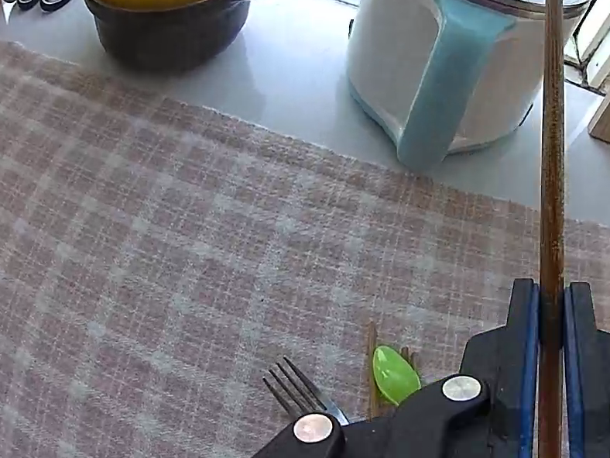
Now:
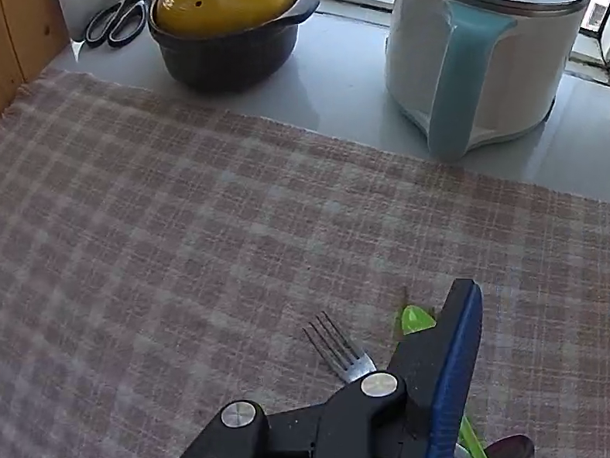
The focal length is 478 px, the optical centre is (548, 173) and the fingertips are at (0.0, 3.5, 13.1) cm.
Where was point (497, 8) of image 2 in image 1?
[493, 4]
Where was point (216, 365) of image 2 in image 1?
[164, 418]
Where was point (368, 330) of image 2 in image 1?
[334, 375]
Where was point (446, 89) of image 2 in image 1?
[430, 92]
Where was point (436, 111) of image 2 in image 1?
[414, 116]
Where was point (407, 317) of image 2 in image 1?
[378, 359]
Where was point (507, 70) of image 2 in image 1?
[495, 73]
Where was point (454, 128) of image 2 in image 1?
[434, 136]
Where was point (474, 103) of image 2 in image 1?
[460, 111]
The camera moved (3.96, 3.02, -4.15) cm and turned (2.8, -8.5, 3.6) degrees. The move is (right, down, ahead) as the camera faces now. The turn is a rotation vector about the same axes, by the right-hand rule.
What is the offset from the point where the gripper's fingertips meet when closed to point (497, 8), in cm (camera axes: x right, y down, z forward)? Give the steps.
Match in image 1: (493, 4)
Lens distortion: small
With the camera's turn undone = (493, 4) rotated by (-2.8, 8.5, -3.6) degrees = (555, 32)
Shift in x = 555 - 497 = 58 px
Pixels from centre = 555 - 548 = 7 px
Depth = (focal length · move right - pixels from centre · move ahead) / shift = (478 · 3.96 - 7 · (-4.15)) / 58 = (1892.88 - (-29.05)) / 58 = 1921.93 / 58 = 33.1 cm
Right of the camera ≈ -3.7 cm
Down from the camera ≈ -12.0 cm
Offset = (right, down, depth) - fingertips = (-3.7, -12.0, 33.1) - (0.0, 3.5, 13.1) = (-3.7, -15.5, 20.0) cm
Between the fingers? no
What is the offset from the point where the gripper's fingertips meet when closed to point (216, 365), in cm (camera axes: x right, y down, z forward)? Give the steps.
Match in image 1: (164, 418)
Lens distortion: too large to triangulate
Depth ≈ 22.8 cm
Right of the camera ≈ -20.8 cm
Down from the camera ≈ 12.0 cm
Offset = (right, down, depth) - fingertips = (-20.8, 12.0, 22.8) - (0.0, 3.5, 13.1) = (-20.8, 8.5, 9.7) cm
Between the fingers? no
